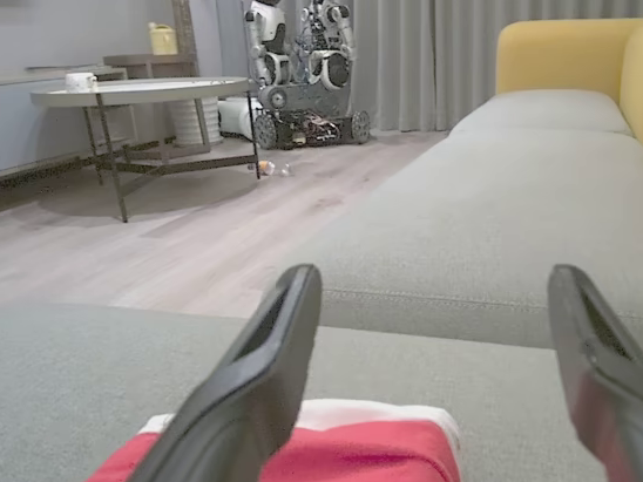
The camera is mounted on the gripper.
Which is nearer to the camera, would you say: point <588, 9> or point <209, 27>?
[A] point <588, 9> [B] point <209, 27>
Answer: A
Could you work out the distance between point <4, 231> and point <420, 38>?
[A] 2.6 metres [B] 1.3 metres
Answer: A
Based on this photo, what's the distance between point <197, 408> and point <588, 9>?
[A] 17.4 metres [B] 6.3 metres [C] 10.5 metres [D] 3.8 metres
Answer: D
